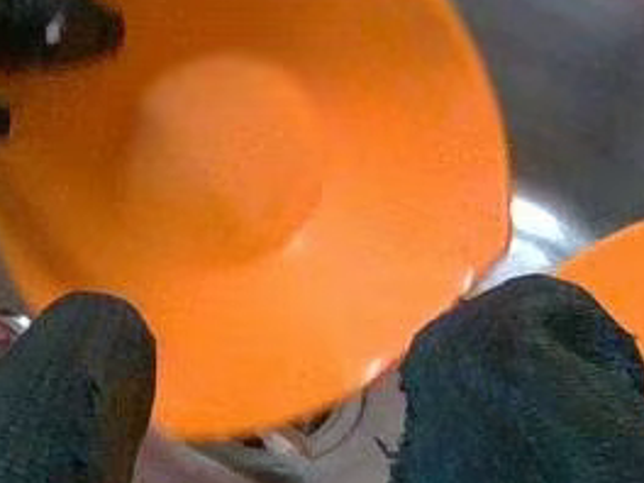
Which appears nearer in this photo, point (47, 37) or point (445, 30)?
point (47, 37)

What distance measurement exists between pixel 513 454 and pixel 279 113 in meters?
0.340

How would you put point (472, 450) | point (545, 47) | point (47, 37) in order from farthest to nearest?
1. point (545, 47)
2. point (47, 37)
3. point (472, 450)

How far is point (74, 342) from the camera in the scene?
88 mm

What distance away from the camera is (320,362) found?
1.290 feet

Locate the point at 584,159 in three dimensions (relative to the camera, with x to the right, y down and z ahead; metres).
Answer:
(0.132, -0.042, 0.520)

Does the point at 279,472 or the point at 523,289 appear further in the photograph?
the point at 279,472

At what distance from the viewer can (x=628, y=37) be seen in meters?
0.487

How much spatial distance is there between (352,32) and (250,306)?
4.62 inches

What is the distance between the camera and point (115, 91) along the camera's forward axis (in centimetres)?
37.6

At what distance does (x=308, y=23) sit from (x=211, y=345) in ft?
0.440

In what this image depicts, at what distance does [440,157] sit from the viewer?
401 millimetres

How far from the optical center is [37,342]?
3.46 inches

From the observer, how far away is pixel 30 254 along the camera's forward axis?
0.339 meters

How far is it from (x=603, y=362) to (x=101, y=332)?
47 millimetres

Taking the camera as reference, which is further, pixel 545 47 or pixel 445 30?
pixel 545 47

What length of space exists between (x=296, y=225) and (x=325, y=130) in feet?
0.136

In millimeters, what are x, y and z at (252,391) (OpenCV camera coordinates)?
(-28, 58, 382)

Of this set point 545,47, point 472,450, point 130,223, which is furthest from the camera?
point 545,47

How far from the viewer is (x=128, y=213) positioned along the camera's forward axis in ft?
1.266

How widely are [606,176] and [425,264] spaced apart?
0.156 meters

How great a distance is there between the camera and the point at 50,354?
0.084 m

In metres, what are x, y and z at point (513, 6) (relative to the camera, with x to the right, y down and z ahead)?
(0.095, -0.119, 0.507)
